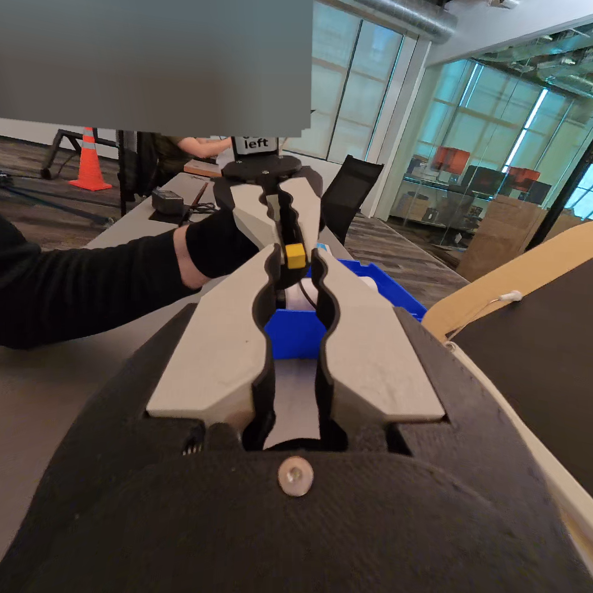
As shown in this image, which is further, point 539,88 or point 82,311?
point 539,88

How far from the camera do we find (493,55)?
12.627 ft

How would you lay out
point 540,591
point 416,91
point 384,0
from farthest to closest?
point 416,91
point 384,0
point 540,591

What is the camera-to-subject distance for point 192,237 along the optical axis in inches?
12.75

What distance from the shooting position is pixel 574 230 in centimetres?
30.0

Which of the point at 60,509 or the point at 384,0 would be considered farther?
the point at 384,0

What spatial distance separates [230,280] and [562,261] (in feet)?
1.097

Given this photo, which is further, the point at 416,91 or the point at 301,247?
the point at 416,91

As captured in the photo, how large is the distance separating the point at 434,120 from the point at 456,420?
5855 millimetres

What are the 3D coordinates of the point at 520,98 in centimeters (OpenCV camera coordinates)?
(360.2, -320.7, 448.7)

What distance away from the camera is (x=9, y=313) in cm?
30.6

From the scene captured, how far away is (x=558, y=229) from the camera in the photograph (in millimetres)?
2754

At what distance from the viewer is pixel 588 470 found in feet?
0.589

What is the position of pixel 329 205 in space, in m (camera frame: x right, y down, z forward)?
(0.199, -0.568, 1.741)

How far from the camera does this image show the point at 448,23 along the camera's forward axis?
143.11 inches

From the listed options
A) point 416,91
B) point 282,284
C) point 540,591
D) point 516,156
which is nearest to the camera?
point 540,591

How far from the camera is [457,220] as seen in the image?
189.01 inches

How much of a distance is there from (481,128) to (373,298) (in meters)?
6.157

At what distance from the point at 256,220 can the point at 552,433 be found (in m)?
0.242

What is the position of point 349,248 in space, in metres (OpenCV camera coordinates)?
(0.619, -0.585, 3.408)

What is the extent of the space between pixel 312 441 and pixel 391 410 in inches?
12.75

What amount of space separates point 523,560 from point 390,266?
3309 millimetres

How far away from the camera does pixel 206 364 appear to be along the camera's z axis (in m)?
0.075
